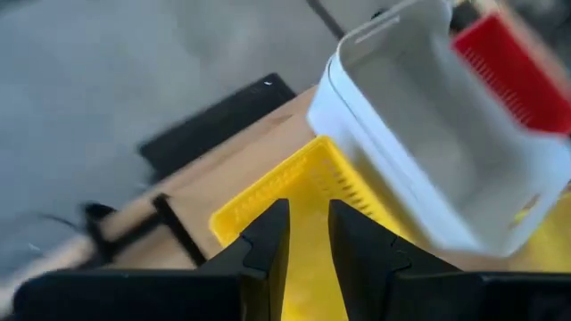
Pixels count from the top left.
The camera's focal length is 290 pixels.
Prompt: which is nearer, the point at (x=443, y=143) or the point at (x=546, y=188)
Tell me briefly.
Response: The point at (x=546, y=188) is nearer the lens.

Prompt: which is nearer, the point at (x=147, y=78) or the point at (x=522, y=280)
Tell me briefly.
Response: The point at (x=522, y=280) is nearer the lens.

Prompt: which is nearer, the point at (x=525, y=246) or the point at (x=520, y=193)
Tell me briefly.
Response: The point at (x=520, y=193) is nearer the lens.

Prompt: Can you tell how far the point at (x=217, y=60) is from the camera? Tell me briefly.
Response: Estimated at 1390mm.

